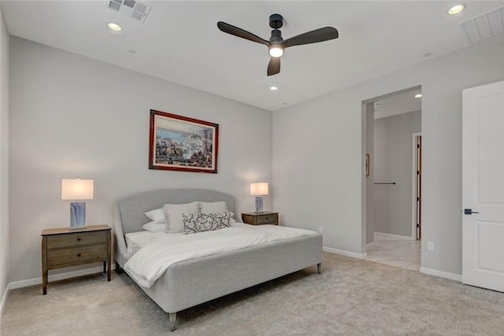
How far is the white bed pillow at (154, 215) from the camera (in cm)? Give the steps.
Endpoints: (144, 214), (164, 214)
Actual size: about 28.1 cm
Apparent size = 164 - 144 = 20 px
Focal length: about 270 px
Depth = focal length * actual size / apparent size = 270 * 28.1 / 20 = 379.4 cm
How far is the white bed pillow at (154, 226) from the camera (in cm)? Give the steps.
Endpoints: (143, 225), (165, 229)
Actual size: about 32.0 cm
Apparent size = sqrt((165 - 143)^2 + (229 - 225)^2) = 22 px
Depth = focal length * actual size / apparent size = 270 * 32.0 / 22 = 392.7 cm
